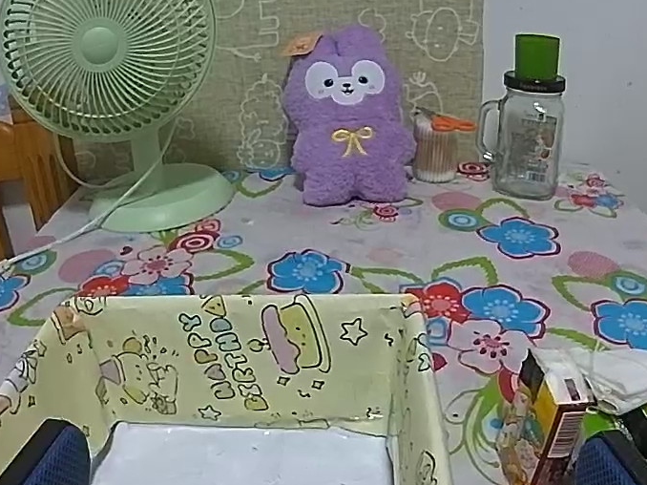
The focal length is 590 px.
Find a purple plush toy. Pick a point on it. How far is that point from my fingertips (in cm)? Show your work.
Where the fingertips would meet: pixel (327, 411), depth ≈ 13.1 cm
Purple plush toy: pixel (346, 115), depth ≈ 63.0 cm
Ahead = object depth − fingertip depth = 63.0 − 13.1 = 49.9 cm
Right of the fingertips ≈ 2.1 cm
Down from the fingertips ≈ -19.0 cm
Straight-line distance = √(ahead² + right² + down²) = √(49.9² + 2.1² + (-19.0)²) = 53.4 cm
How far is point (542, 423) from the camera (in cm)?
26.5
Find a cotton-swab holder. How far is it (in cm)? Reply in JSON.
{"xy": [432, 149], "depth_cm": 68.6}
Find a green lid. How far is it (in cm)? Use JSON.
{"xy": [537, 57], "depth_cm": 58.7}
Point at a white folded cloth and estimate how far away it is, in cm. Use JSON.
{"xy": [637, 378], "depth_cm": 29.8}
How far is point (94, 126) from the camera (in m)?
0.533
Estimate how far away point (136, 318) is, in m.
0.300
